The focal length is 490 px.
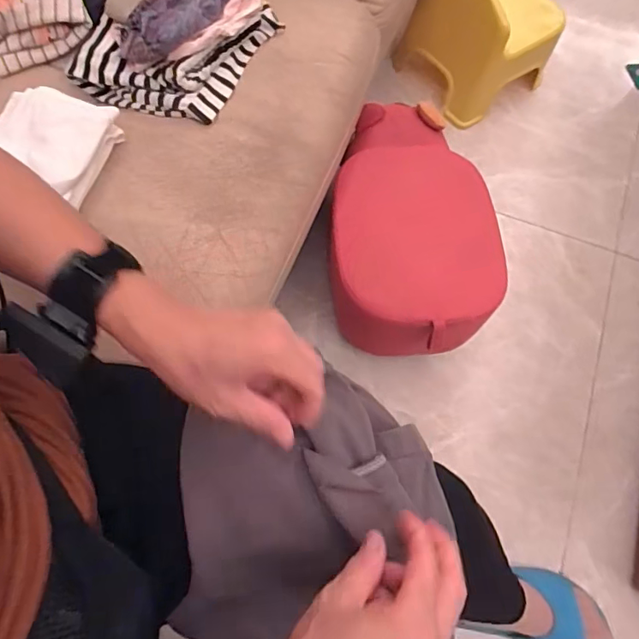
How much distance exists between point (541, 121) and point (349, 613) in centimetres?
110.4

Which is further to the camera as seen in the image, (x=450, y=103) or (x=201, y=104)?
(x=450, y=103)

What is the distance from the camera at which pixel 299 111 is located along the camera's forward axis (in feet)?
1.884

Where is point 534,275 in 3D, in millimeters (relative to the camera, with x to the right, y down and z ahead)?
(398, -86, 946)

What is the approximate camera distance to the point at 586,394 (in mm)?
865

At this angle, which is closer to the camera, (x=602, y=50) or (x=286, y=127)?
(x=286, y=127)

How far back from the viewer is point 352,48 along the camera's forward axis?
65.3cm

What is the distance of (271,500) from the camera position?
375mm

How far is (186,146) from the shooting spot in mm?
528

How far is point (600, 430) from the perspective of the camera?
0.840m

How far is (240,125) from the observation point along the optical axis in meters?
0.543

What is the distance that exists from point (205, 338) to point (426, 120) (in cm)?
62.2

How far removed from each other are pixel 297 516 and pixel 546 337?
680 millimetres

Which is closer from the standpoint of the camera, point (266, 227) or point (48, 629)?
point (48, 629)

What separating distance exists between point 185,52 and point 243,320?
38.2cm

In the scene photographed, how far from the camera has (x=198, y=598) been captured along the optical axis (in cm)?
40.2

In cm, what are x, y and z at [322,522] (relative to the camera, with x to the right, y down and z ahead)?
(0.1, 14.9, 38.1)

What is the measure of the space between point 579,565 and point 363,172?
66.4 centimetres

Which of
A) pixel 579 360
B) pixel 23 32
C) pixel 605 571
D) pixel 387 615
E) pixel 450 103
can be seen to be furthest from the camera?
pixel 450 103

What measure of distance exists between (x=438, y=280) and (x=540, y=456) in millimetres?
354

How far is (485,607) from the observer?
2.242 feet

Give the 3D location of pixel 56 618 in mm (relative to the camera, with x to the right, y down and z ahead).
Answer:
(-159, 178, 298)

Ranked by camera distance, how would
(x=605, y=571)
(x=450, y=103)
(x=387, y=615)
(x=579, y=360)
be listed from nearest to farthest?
(x=387, y=615) → (x=605, y=571) → (x=579, y=360) → (x=450, y=103)
